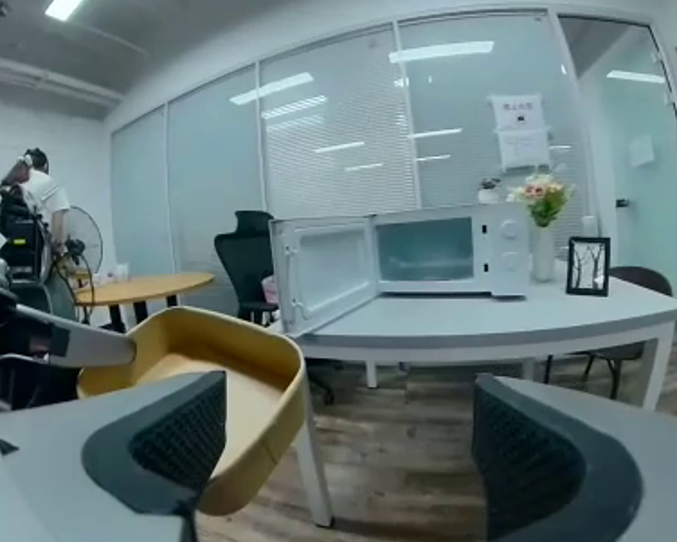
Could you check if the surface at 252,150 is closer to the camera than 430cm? Yes.
